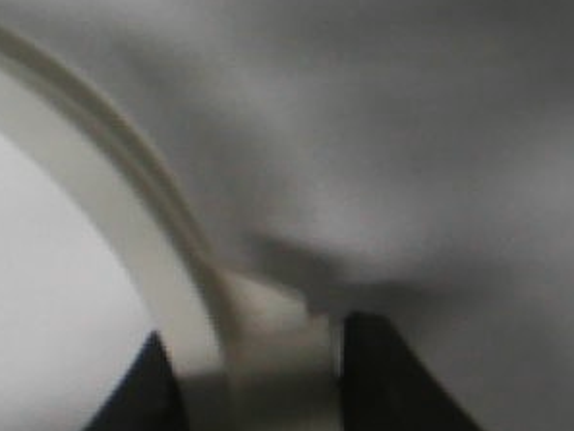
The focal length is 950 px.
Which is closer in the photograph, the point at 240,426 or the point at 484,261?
the point at 240,426

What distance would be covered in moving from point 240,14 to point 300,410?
0.053m

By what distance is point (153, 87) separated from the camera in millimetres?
129

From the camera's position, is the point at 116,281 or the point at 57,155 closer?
the point at 57,155

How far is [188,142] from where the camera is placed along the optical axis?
0.130 m

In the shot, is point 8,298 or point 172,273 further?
point 8,298

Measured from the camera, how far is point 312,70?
0.421ft

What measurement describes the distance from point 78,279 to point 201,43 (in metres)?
0.037

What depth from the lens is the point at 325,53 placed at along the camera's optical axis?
0.420 feet

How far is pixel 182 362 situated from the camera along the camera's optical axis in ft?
0.342

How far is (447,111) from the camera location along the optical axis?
0.129 m

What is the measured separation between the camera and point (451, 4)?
0.127 m

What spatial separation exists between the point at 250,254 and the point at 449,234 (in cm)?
2.7

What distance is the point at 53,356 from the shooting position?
13.6 cm

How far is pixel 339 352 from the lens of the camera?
0.117 meters

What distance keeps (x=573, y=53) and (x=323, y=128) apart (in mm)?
35

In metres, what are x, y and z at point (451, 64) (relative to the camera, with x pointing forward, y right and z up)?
(0.128, 0.022, 0.020)

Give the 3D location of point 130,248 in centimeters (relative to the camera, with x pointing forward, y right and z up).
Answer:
(10.4, -1.7, -0.4)

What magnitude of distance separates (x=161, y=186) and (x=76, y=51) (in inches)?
1.16

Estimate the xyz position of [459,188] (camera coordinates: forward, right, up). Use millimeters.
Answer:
(131, 23, 4)

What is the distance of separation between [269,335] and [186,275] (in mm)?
14
